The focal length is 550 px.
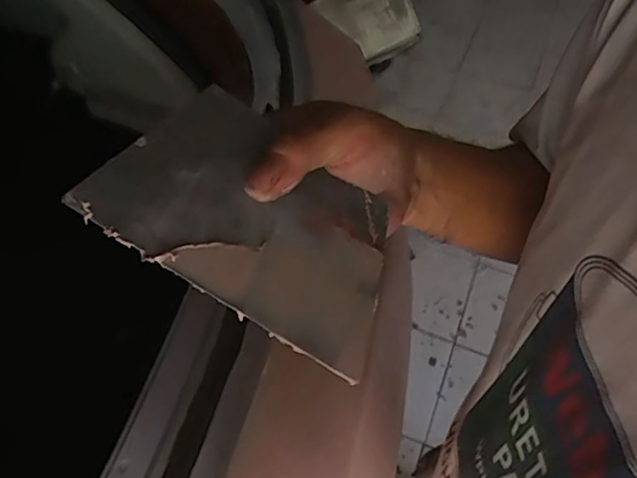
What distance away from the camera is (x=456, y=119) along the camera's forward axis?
7.225 ft

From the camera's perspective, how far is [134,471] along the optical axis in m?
0.295

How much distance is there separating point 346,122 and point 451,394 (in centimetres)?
128.4

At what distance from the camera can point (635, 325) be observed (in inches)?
8.91

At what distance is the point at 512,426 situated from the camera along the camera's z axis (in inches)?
11.89

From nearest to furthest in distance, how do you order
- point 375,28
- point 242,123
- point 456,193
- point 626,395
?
point 626,395, point 242,123, point 456,193, point 375,28

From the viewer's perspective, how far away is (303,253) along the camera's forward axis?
26.3 centimetres

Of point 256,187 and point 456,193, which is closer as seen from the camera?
point 256,187

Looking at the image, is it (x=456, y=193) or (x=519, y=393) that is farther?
(x=456, y=193)

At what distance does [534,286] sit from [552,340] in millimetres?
36

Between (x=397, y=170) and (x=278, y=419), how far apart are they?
18.5 centimetres

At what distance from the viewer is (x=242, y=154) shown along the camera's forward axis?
0.879 ft

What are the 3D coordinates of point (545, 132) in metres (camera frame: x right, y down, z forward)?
(0.165, -0.078, 0.399)

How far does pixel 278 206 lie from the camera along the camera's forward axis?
0.859 feet

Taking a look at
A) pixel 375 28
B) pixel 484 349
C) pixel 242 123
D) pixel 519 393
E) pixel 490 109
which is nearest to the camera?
pixel 242 123

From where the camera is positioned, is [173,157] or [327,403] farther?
[327,403]

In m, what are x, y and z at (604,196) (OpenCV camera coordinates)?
(0.135, -0.020, 0.259)

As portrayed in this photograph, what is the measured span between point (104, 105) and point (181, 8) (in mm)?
150

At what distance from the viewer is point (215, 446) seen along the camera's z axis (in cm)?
33.3

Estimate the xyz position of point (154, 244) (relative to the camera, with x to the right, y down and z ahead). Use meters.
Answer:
(-0.068, 0.002, 0.228)

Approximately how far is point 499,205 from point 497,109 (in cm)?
210.9

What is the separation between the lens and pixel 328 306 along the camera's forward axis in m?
0.259

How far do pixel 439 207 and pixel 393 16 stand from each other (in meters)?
1.558
